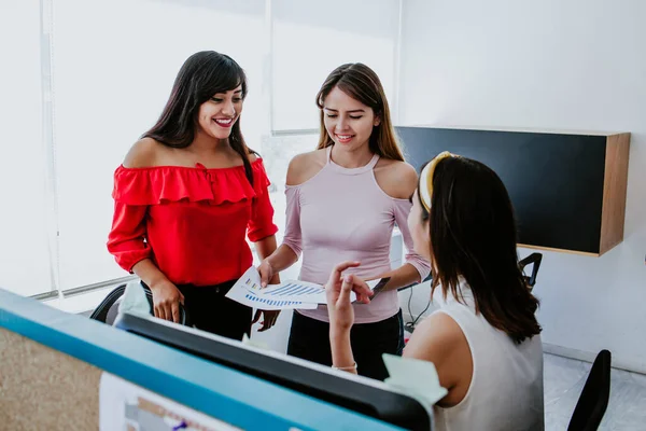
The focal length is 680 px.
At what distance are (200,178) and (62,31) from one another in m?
0.99

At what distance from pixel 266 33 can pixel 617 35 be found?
1.77 metres

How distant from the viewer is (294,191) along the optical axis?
1972 mm

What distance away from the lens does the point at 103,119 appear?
253 cm

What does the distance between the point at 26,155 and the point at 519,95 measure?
261cm

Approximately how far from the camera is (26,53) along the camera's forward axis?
2273 mm

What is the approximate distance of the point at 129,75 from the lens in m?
2.59

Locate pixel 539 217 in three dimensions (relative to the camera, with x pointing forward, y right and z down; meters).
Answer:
(3.37, 1.07, 0.01)

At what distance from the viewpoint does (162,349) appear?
858 mm

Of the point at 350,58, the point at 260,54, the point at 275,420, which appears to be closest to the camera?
the point at 275,420

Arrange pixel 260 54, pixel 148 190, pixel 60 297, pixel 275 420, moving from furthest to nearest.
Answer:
1. pixel 260 54
2. pixel 60 297
3. pixel 148 190
4. pixel 275 420

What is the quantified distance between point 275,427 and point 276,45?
9.49 feet

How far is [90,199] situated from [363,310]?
1.22 m

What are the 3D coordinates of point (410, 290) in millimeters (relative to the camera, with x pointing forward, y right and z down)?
(4281, 549, 469)

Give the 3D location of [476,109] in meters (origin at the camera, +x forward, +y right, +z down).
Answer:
(3.97, 0.89, -0.62)

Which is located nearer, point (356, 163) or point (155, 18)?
point (356, 163)

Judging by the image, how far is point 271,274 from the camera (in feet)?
6.31

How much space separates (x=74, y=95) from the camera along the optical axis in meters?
2.42

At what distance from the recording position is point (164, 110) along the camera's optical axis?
71.9 inches

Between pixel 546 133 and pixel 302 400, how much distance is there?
2.88 metres

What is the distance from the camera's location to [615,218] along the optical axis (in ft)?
11.1

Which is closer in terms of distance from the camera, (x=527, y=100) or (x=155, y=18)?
(x=155, y=18)

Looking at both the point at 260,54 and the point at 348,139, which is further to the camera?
the point at 260,54
